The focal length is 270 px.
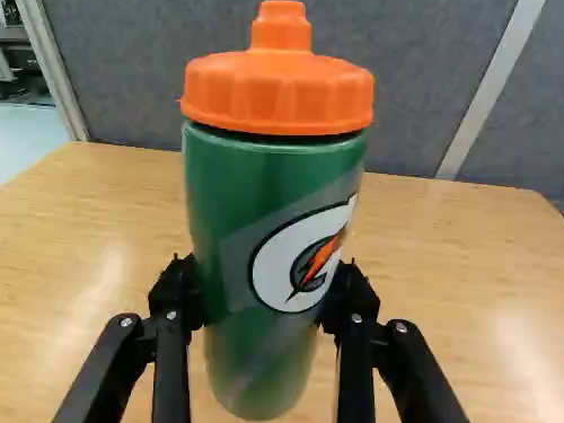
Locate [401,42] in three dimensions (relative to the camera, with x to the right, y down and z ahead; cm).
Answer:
(20.6, -29.5, 47.2)

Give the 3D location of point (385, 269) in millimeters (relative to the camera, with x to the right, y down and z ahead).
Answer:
(149, 84, 407)

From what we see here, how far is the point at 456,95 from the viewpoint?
0.520 m

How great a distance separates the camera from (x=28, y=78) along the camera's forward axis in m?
2.420

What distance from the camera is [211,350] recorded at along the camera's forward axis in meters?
0.138

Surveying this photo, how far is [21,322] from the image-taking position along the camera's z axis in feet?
0.957

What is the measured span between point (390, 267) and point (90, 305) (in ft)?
1.333

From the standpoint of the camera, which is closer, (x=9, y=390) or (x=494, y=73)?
(x=9, y=390)

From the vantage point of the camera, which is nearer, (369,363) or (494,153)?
(369,363)

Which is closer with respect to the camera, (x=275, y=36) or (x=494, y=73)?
(x=275, y=36)

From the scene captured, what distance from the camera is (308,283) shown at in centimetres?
10.7

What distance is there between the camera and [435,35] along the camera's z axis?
18.20 inches

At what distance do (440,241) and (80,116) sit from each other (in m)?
0.782

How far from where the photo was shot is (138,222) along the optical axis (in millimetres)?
428

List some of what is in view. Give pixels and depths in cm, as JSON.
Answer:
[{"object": "table", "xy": [61, 261], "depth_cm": 35.8}]

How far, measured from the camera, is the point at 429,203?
540mm

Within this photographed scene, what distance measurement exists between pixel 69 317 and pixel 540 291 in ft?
2.050

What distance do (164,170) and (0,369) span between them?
15.28 inches
